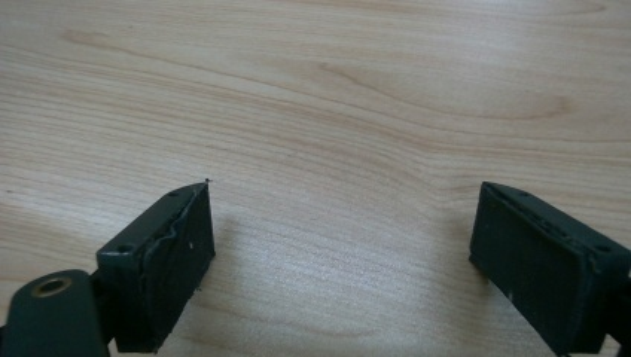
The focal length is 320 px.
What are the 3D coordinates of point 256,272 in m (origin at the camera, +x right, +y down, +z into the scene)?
(-0.018, 0.029, 0.099)

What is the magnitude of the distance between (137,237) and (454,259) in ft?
0.29

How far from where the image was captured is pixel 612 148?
0.12m

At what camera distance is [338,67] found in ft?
0.44

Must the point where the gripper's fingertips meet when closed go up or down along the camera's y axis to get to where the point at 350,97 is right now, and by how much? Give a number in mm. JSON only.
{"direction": "up", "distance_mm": 38}

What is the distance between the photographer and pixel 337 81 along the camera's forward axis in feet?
0.43

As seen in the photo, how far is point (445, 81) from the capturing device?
0.13 metres

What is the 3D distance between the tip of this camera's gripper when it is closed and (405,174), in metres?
0.02

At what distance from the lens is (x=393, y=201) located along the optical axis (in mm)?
109

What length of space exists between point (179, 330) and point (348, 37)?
0.422ft

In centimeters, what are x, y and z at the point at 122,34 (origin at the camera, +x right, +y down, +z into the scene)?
(-8.6, -6.4, 14.4)

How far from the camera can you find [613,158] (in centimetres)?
11.5

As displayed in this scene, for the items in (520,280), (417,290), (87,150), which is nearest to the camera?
(520,280)

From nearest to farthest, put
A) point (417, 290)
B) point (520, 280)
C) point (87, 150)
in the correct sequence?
1. point (520, 280)
2. point (417, 290)
3. point (87, 150)

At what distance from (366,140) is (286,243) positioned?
0.05 metres

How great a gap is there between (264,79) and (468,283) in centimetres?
10.4

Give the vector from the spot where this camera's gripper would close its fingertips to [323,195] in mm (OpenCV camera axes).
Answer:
(-6, -1, -3)

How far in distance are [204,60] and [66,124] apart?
0.06m

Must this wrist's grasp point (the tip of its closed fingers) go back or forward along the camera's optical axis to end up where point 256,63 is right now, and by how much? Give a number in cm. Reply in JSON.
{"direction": "forward", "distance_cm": 2.4}

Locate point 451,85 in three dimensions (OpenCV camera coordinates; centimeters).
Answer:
(5.5, -3.7, 13.0)

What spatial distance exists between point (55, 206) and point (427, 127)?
0.439ft

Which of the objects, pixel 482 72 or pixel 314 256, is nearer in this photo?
pixel 314 256

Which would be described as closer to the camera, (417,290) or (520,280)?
(520,280)

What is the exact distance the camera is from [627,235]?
4.05 inches

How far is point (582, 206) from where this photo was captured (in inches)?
4.23

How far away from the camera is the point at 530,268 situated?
67 millimetres

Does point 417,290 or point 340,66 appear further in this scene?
point 340,66
